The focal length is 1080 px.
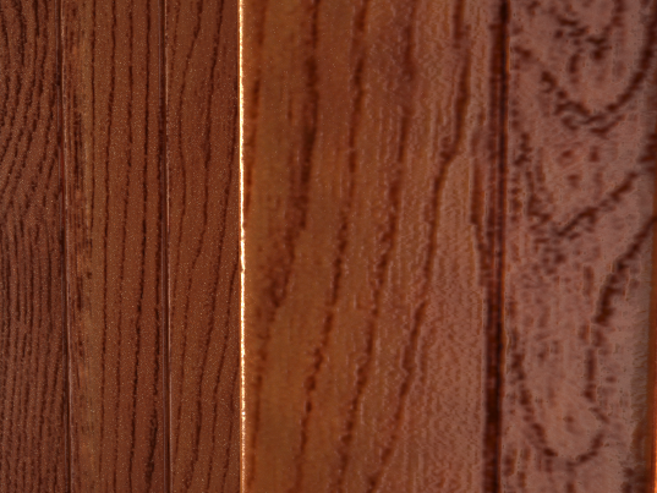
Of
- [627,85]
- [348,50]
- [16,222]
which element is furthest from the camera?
[16,222]

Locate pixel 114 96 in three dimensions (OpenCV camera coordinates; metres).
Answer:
(-0.22, -0.15, 1.09)

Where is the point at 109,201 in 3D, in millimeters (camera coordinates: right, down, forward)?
(-224, -46, 1096)

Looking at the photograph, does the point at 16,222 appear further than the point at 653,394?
Yes

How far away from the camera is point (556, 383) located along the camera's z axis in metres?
0.38

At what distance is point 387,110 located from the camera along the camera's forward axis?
1.29ft

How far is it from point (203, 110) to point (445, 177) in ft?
2.29

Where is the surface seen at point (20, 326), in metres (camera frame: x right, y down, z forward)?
(-0.33, 0.09, 1.14)

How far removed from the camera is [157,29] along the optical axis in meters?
1.07

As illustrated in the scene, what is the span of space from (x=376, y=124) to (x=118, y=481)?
0.82m

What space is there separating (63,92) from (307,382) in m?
0.77

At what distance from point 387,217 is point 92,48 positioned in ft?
2.51

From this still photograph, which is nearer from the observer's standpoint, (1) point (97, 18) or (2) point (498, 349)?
(2) point (498, 349)

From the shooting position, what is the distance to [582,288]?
377mm

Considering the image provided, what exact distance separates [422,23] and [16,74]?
0.82 meters

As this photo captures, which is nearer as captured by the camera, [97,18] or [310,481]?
[310,481]

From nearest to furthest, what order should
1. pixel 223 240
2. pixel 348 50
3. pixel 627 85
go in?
1. pixel 627 85
2. pixel 348 50
3. pixel 223 240

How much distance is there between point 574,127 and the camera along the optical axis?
1.23ft

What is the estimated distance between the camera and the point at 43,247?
1124 mm

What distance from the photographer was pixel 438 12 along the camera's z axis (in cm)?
38

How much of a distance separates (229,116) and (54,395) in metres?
0.36

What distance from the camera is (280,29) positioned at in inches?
15.9
